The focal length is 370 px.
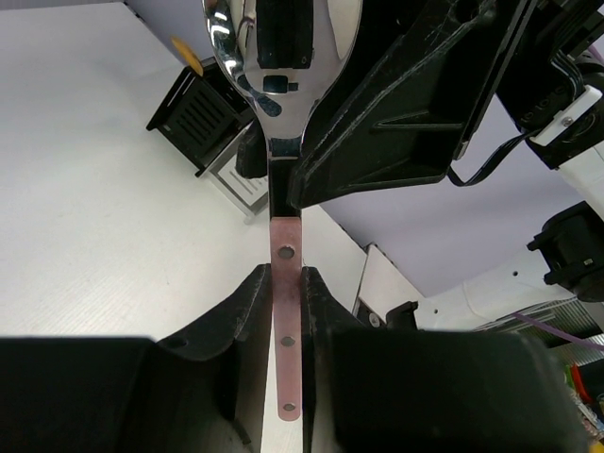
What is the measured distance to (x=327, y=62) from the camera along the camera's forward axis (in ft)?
0.35

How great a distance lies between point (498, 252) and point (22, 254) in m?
0.83

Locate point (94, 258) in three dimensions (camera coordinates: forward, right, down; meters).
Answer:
(0.412, -0.229, 0.029)

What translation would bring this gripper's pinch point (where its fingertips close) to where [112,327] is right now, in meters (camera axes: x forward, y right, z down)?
(0.239, -0.191, 0.085)

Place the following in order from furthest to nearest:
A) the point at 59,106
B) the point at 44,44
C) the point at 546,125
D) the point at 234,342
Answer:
the point at 44,44 → the point at 59,106 → the point at 546,125 → the point at 234,342

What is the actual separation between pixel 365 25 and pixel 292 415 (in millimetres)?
178

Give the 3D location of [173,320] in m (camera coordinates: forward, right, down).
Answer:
(0.440, -0.150, 0.105)

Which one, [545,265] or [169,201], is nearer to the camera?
[545,265]

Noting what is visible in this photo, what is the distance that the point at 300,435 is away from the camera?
0.48 meters

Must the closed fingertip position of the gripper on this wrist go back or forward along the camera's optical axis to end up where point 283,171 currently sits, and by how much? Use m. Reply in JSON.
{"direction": "back", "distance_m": 0.027}

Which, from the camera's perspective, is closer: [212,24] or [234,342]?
[234,342]

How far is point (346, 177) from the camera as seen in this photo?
0.12 meters

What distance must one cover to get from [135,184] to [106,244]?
0.11 m

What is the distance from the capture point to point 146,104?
589 mm

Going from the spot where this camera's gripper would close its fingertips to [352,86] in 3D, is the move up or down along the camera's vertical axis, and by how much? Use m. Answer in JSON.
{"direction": "up", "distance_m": 0.073}

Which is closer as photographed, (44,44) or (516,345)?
(516,345)

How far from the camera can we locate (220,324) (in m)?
0.09

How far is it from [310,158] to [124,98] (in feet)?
1.83

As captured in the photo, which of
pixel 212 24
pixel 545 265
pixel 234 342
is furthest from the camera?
pixel 545 265

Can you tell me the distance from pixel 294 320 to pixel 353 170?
69mm

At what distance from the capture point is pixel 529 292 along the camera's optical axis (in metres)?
0.44

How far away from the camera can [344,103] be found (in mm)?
115

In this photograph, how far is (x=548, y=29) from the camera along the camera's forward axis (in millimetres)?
206

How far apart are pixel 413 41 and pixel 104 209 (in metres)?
0.43

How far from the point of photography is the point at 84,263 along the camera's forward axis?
0.40 meters

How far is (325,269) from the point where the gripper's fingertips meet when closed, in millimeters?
554

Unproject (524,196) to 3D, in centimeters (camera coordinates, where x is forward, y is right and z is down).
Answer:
(71.7, 44.3, -7.0)
